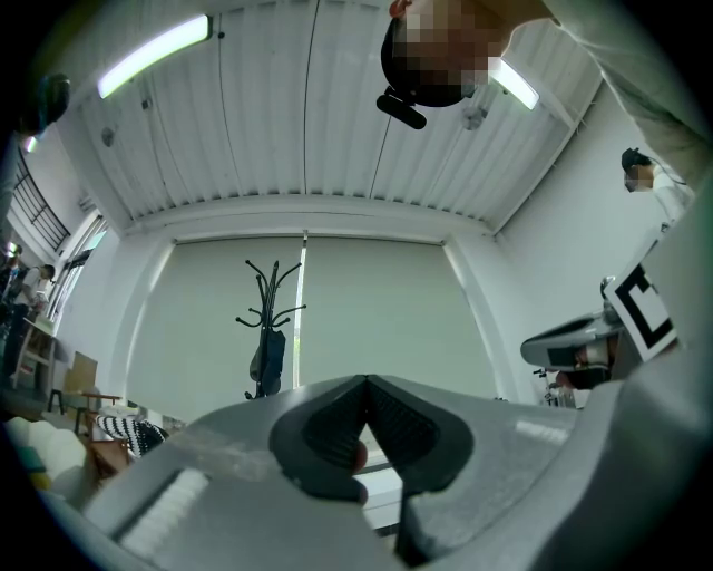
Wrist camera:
Tell me the distance between the camera and the coat stand at pixel column 271, row 323.
=> 0.72m
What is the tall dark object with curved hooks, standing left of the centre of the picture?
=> A coat stand
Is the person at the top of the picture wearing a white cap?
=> No, the headwear is black.
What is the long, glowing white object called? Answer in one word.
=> Light
Guess how far point column 443, row 363 is from the lens.
=> 1.27m
What is the depth value of the drawn blind at pixel column 378, row 323?
=> 1.36m
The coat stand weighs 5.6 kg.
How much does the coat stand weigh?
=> The coat stand weighs 5.6 kg.
